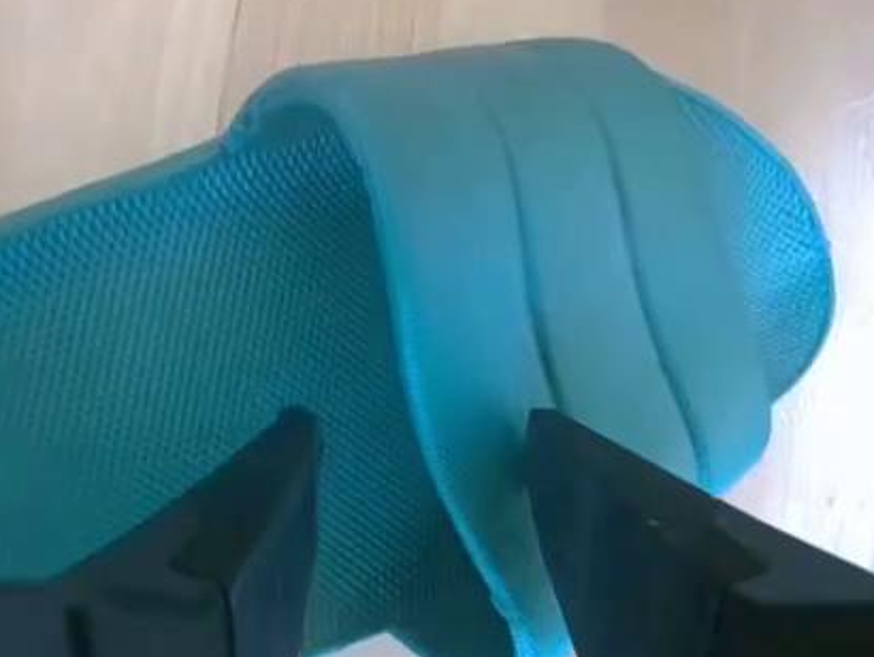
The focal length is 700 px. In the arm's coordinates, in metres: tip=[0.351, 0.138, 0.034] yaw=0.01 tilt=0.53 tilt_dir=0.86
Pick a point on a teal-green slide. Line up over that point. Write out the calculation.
Teal-green slide: at (484, 231)
Spot straight below the gripper: (434, 449)
Offset right in the picture ≈ 0.008 m
Offset up in the picture ≈ 0.035 m
Picture right, in the arm's axes = (cos(yaw), sin(yaw)) = (cos(0.01), sin(0.01)) = (1.000, 0.010)
Picture up, in the arm's axes = (-sin(yaw), cos(yaw)) = (-0.010, 1.000)
Move = offset right * picture right + offset up * picture up = 0.008 * (1.000, 0.010) + 0.035 * (-0.010, 1.000) = (0.008, 0.035) m
Goal = tip + move = (0.351, 0.138) + (0.008, 0.035) = (0.359, 0.173) m
Length of the move = sqrt(0.008^2 + 0.035^2) = 0.036 m
Lined up to begin with (within 0.02 m)? 0.036 >= 0.02, so no
